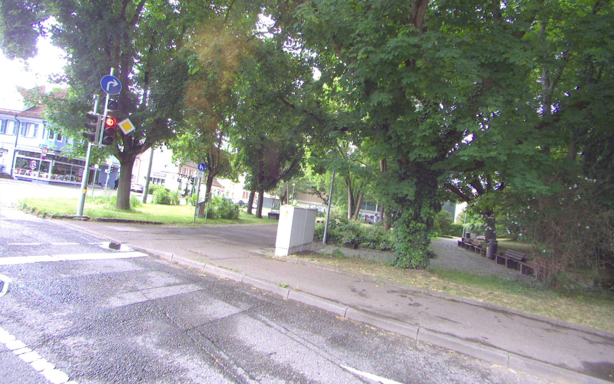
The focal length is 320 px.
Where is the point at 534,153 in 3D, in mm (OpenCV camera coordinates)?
(4073, -814, 5693)

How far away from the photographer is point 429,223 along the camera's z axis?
28.1 feet

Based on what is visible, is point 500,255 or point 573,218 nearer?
point 573,218

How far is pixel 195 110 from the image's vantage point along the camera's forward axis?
12201mm

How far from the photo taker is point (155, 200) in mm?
29896

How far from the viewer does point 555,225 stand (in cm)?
627

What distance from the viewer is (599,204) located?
7.06 metres

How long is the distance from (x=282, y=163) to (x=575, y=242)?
21.7 metres

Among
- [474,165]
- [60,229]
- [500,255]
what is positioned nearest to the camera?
[474,165]

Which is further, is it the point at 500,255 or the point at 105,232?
the point at 500,255

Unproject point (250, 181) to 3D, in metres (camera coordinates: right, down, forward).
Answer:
(-5.09, -1.64, 27.74)

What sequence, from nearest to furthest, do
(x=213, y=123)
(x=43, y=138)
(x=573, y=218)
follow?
1. (x=573, y=218)
2. (x=213, y=123)
3. (x=43, y=138)

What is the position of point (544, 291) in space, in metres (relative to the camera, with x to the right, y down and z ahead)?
(5.91, 2.18, 7.90)

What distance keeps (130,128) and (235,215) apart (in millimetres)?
12056

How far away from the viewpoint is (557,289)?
7.81 m

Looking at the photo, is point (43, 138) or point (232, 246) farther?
point (43, 138)

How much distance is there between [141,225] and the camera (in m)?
11.8

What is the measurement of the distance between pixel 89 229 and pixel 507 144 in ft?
34.7

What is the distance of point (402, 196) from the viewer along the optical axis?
771cm

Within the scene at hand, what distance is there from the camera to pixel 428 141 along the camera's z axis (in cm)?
622

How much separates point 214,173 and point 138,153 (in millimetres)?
15225

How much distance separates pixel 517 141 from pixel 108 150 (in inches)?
598

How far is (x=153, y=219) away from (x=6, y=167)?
36.4m
